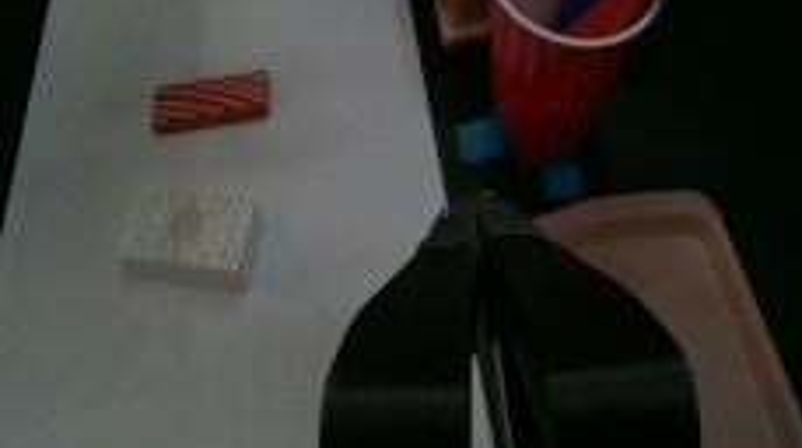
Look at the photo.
**Question:** Which way should someone move the white cutting board at (155, 439) so it appears centred left-to-right in the photo, with the camera unchanged?
**Answer:** Right.

**Question:** Down or up: in the picture, where is the small pale block at (173, 236) compared with the white cutting board at (155, 439)?
**Answer:** Up.

